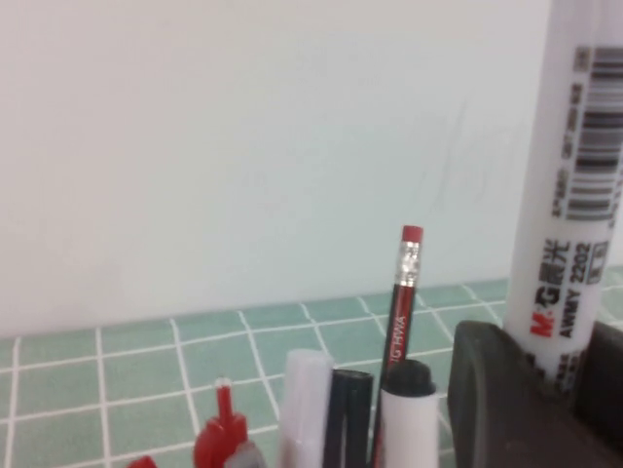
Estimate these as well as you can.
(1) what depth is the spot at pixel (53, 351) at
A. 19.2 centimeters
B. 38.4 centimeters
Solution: B
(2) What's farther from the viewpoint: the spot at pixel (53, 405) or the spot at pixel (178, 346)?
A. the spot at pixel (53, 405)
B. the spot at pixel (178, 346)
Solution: B
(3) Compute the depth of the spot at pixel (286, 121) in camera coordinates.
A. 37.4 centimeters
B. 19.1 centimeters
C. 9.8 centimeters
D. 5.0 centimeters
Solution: A
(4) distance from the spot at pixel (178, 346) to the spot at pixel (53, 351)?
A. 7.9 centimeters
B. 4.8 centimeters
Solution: A
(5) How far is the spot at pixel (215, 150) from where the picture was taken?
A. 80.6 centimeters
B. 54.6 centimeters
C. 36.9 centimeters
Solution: C
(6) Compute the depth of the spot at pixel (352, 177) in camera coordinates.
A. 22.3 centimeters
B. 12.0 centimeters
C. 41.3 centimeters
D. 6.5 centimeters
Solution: C
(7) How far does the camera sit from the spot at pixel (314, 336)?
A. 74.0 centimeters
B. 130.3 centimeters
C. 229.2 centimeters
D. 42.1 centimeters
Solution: D
